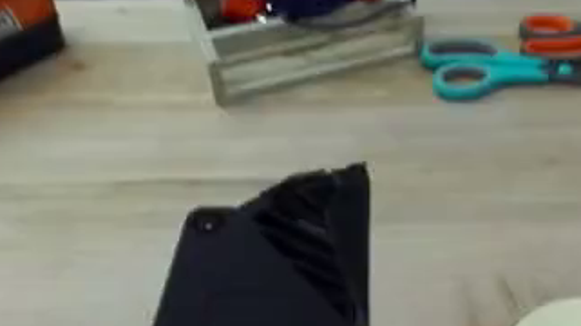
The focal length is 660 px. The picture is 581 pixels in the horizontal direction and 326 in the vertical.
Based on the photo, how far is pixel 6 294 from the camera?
0.42 meters

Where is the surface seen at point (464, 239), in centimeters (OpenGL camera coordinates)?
(11.1, -4.9, -41.1)

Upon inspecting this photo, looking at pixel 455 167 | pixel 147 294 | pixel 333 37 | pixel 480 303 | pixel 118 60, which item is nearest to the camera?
pixel 480 303

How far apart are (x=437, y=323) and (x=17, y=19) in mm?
440

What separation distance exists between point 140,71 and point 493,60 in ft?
0.99

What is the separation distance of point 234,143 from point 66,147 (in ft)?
0.41

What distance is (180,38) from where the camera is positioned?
62.3 cm

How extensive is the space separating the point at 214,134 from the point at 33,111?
155 mm

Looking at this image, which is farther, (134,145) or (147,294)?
(134,145)

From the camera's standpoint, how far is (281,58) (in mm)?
552

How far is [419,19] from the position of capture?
0.54m

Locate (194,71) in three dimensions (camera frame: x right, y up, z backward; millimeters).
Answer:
(-81, 79, -580)

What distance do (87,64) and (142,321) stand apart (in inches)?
11.42

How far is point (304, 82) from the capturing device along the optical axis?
0.55 meters

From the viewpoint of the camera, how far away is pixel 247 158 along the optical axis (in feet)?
1.61

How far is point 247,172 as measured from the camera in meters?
0.48

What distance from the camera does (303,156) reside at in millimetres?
484

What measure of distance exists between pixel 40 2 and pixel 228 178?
0.26 m

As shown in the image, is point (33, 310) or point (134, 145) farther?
point (134, 145)

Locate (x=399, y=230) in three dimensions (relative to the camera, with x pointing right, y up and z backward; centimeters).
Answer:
(7.0, -4.4, -42.2)

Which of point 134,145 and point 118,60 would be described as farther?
point 118,60

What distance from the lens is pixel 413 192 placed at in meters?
0.45

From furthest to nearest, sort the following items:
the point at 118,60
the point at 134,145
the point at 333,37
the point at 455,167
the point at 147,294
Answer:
the point at 118,60 → the point at 333,37 → the point at 134,145 → the point at 455,167 → the point at 147,294
